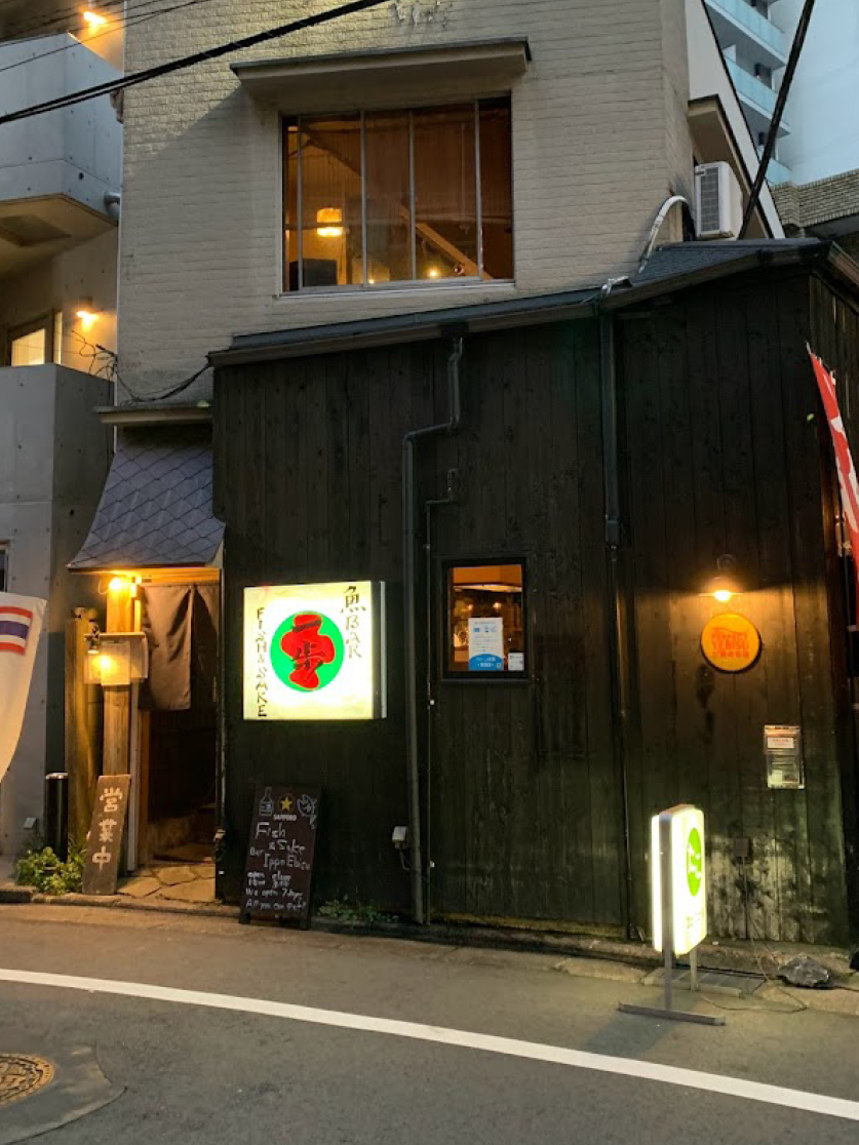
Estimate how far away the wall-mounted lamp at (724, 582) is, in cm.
791.0
